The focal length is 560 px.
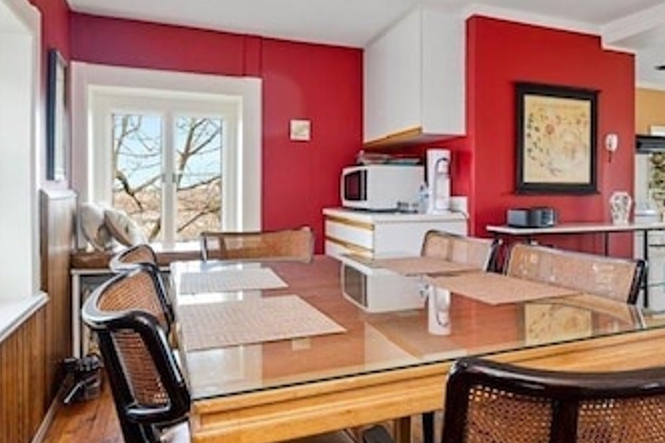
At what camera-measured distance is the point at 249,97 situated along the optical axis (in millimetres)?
4274

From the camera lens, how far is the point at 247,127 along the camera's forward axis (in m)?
4.29

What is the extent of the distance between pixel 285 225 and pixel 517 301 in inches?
121

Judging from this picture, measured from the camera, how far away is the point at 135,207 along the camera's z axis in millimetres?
4300

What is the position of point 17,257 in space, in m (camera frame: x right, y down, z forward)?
(-1.28, 0.14, 2.51)

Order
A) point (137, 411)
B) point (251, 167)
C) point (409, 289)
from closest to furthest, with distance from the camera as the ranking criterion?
1. point (137, 411)
2. point (409, 289)
3. point (251, 167)

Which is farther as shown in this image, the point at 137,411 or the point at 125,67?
the point at 125,67

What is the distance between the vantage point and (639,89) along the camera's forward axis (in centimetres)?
540

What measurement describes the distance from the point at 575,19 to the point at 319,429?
369 cm

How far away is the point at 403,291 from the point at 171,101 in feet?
10.2

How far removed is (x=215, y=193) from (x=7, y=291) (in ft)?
6.80

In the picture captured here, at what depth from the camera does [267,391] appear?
95 centimetres

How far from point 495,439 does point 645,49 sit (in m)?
4.30

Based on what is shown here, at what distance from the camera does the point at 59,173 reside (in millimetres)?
3273

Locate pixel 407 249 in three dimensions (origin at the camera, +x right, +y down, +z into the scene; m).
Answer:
(0.51, 0.18, 3.65)

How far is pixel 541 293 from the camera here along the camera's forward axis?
1636 millimetres

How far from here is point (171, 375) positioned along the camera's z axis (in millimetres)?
1032

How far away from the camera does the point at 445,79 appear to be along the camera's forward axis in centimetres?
363

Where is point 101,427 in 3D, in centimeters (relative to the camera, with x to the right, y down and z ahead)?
(-106, 96, 285)

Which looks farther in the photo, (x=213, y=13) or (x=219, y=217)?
(x=219, y=217)

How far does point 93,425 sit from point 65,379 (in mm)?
554

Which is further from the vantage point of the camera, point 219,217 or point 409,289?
point 219,217

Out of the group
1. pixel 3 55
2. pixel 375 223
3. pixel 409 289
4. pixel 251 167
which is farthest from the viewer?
pixel 251 167
